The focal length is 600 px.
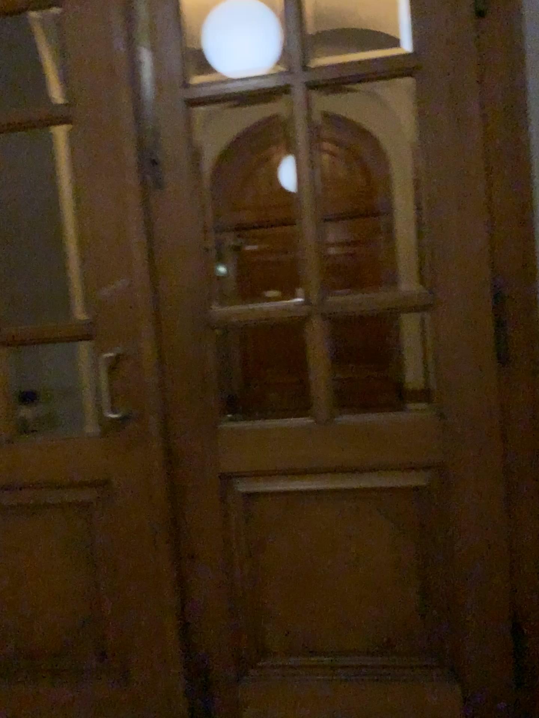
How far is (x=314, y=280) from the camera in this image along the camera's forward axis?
1854 mm

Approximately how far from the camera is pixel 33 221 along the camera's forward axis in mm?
2043

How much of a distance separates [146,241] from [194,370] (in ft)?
1.46

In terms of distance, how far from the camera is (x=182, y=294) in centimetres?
191

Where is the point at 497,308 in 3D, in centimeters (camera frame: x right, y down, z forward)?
(69, -13, 181)

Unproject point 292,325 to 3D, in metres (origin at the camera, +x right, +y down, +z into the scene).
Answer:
(0.08, -0.08, 1.93)

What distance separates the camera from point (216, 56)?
73.3 inches

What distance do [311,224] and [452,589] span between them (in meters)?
1.22

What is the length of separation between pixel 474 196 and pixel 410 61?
1.43ft

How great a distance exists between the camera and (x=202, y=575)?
1.98 metres

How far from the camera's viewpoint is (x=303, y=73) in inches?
70.7

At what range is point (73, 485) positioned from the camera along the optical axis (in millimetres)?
2057

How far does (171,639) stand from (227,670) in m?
0.21

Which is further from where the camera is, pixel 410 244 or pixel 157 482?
pixel 157 482

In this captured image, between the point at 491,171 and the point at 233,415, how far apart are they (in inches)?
43.3

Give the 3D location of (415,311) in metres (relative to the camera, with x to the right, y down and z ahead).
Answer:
(0.45, -0.12, 1.82)

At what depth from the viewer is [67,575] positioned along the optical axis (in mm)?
2051

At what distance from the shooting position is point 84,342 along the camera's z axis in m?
1.93

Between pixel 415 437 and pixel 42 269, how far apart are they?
1359mm

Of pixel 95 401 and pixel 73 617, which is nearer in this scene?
pixel 95 401
